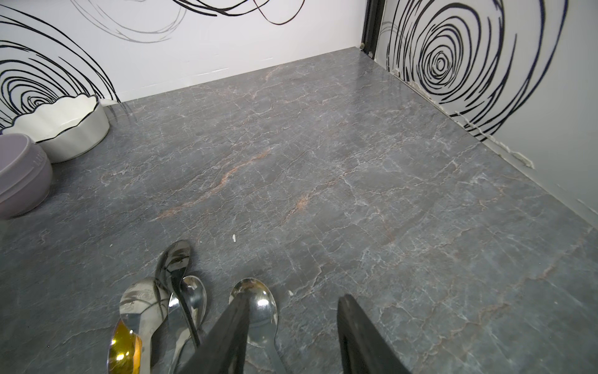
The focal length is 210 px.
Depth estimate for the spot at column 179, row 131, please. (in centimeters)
It's roughly 36.3 centimeters from the lens.
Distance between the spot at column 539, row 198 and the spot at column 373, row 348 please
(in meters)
Estimated: 0.291 meters.
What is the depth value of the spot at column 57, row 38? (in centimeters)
Maybe 39.5 centimeters.
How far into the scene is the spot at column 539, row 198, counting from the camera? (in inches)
8.8 inches, roughly.
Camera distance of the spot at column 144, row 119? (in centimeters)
I'd say 39.9 centimeters.
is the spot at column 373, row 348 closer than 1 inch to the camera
No
